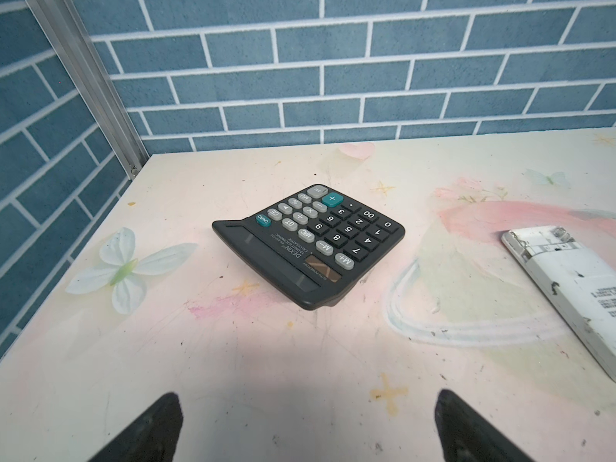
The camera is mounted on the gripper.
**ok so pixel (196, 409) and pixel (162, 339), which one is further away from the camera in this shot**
Pixel (162, 339).

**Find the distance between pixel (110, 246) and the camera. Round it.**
28 centimetres.

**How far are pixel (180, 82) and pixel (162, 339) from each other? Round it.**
34 centimetres.

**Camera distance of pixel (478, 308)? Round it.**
20 centimetres.

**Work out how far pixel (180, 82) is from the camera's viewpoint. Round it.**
39 centimetres.

